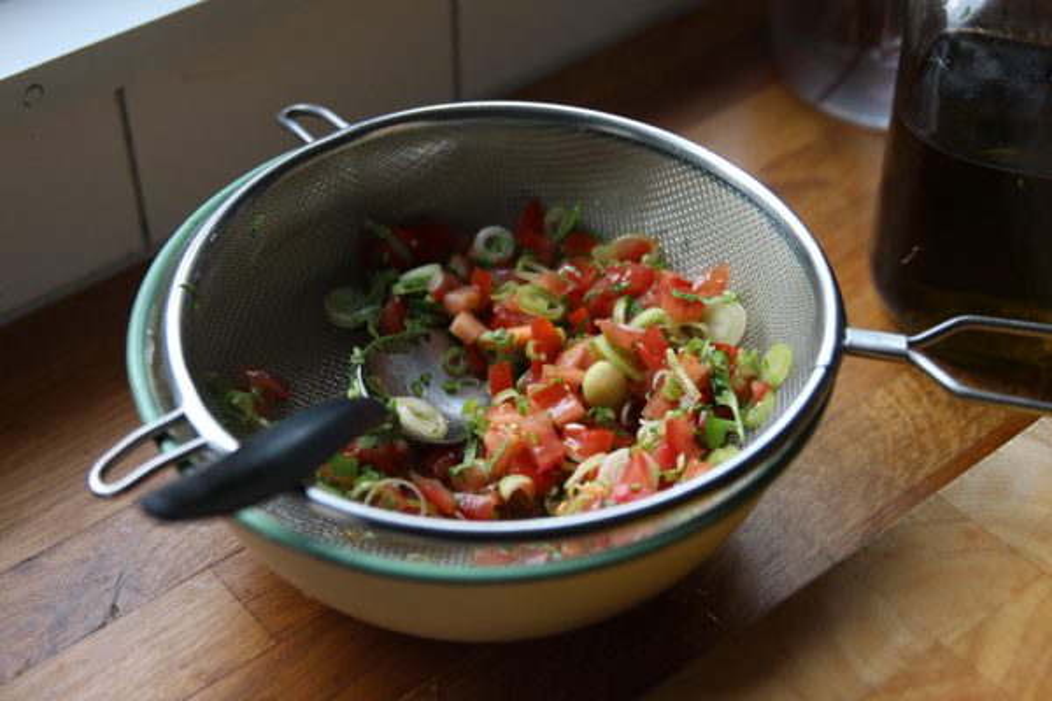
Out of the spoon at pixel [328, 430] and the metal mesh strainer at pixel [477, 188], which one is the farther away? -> The metal mesh strainer.
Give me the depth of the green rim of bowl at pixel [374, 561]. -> Approx. 56.0 centimetres.
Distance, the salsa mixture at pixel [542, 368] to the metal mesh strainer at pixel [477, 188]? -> Approx. 8.6 centimetres.
